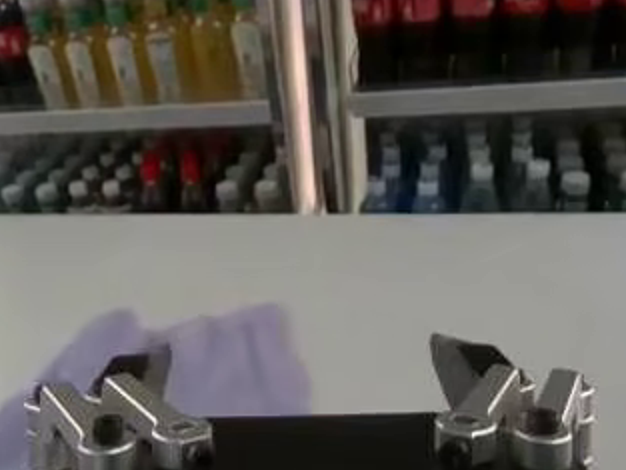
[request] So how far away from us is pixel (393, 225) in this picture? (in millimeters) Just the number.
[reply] 477
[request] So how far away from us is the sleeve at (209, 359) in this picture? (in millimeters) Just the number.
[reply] 368
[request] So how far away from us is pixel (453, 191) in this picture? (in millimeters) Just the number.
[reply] 1077
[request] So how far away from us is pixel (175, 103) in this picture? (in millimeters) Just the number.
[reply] 1066
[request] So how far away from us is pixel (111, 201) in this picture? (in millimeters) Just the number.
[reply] 1157
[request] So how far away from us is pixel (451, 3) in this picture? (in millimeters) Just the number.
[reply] 929
